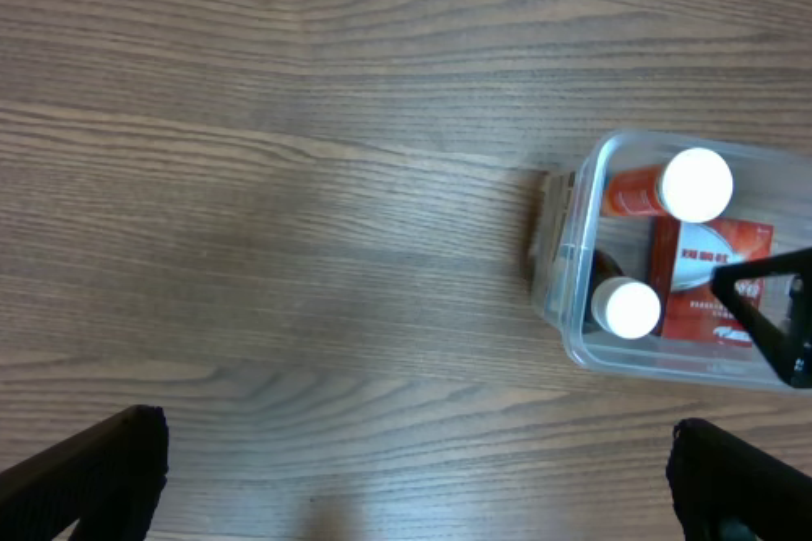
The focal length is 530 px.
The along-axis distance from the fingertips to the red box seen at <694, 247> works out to 24.8 centimetres.
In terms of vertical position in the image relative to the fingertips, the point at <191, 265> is further up.
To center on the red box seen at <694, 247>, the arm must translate right.
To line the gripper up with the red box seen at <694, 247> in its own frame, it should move 18.7 centimetres to the right and 8.2 centimetres down.
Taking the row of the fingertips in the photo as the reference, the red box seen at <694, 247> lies above it.
